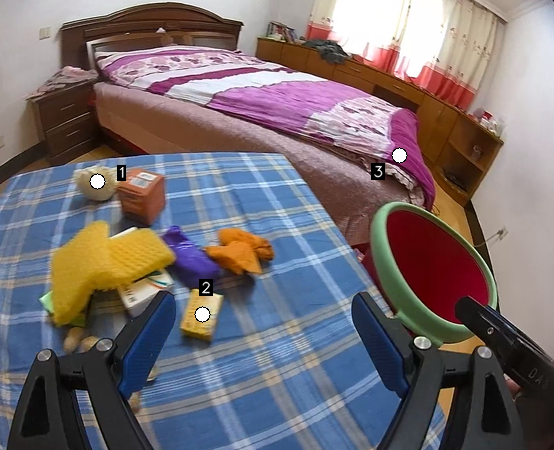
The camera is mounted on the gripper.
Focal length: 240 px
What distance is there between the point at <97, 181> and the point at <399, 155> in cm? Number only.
76.8
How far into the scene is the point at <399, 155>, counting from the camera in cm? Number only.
67.6
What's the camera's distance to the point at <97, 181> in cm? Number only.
24.6
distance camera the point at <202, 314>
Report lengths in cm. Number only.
18.7
